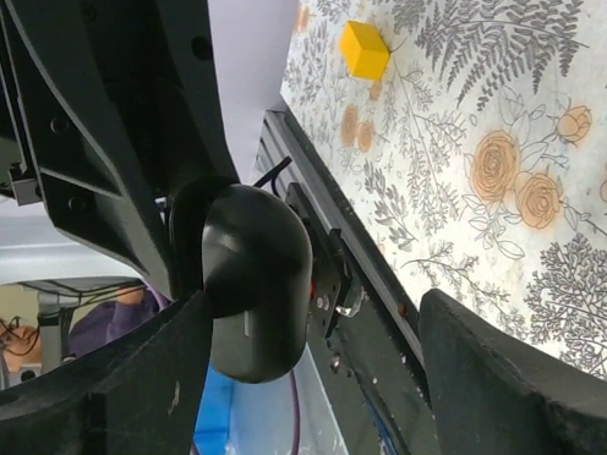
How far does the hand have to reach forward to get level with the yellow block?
That'd be 29.1 cm.
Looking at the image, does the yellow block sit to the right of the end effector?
yes
